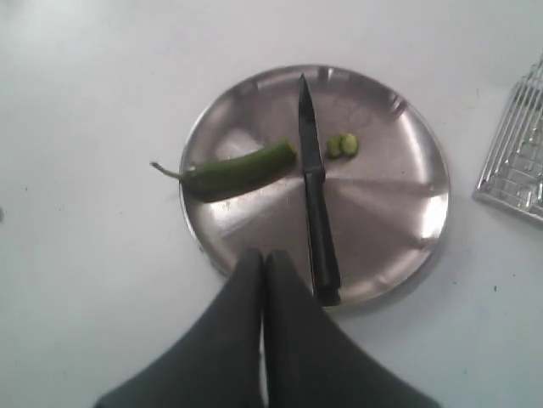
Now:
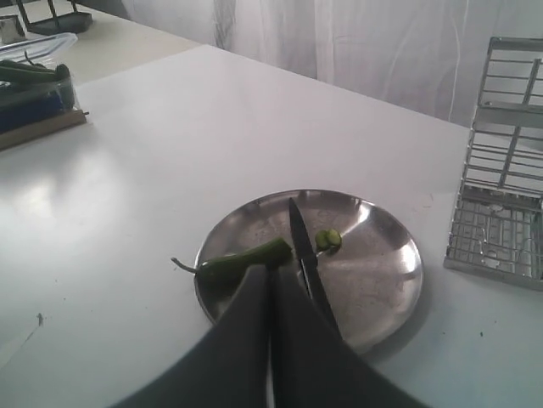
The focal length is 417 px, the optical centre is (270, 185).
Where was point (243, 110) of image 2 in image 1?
out of view
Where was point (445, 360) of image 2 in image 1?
[451, 313]
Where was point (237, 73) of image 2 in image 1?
out of view
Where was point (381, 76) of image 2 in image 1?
out of view
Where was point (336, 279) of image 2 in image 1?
[345, 201]
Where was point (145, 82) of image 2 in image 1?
out of view
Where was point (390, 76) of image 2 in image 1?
out of view
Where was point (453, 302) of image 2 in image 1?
[474, 243]
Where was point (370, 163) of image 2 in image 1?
[408, 30]
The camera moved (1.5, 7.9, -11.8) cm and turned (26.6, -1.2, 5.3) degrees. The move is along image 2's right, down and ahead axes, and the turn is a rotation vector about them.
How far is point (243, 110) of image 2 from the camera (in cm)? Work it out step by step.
In image 1: out of view, so can't triangulate
Depth ≈ 86.4 cm
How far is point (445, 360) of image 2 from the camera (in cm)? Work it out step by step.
In image 1: (451, 313)
Lens distortion: small
Corrected for the turn = (451, 313) rotated by (-26.6, 1.2, -5.3) degrees = (545, 559)
Parallax in y = 559 - 360 = 199 px
Pixels from centre = 559 - 185 = 374 px
Depth = (focal length * move down - pixels from centre * move ahead) / parallax = (417 * 7.9 - 374 * (-11.8)) / 199 = (3294.3 - (-4413.2)) / 199 = 7707.5 / 199 = 38.7 cm
